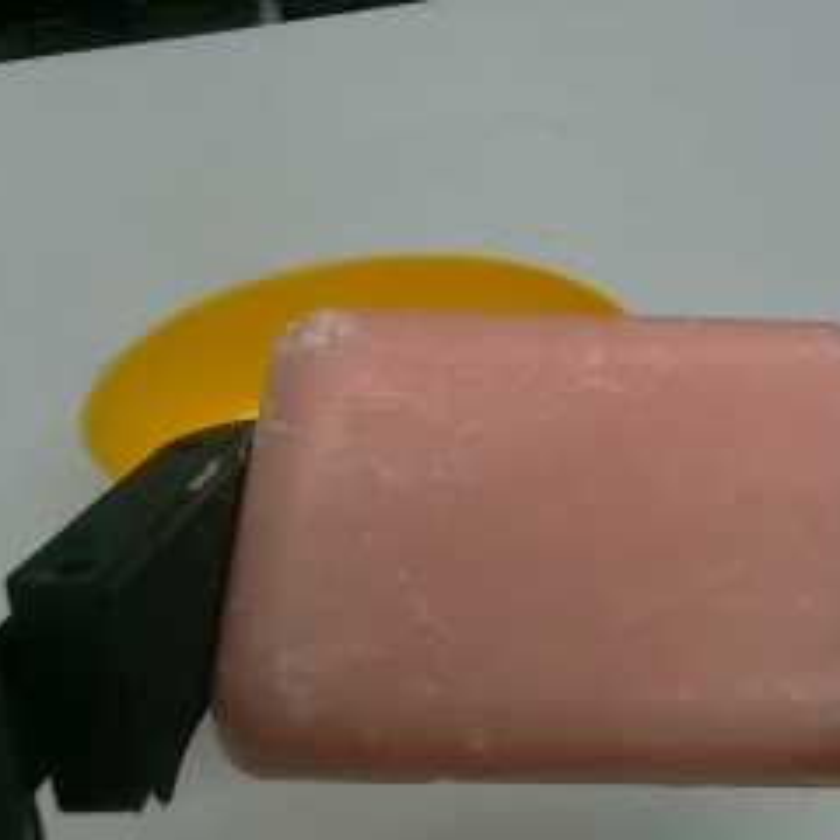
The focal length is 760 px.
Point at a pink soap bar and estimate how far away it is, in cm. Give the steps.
Position in the image: (586, 575)
Edges: (594, 777), (599, 315)
Size in pixels = √((599 - 594)² + (777 - 315)²) = 462 px
Actual size ≈ 4.8 cm
Distance = focal length × actual size / size in pixels = 760 × 4.8 / 462 = 7.9 cm
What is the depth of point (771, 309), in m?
0.271
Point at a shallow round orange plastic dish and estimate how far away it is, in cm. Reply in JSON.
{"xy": [180, 383], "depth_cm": 18.2}
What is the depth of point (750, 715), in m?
0.069
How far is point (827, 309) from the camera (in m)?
0.273
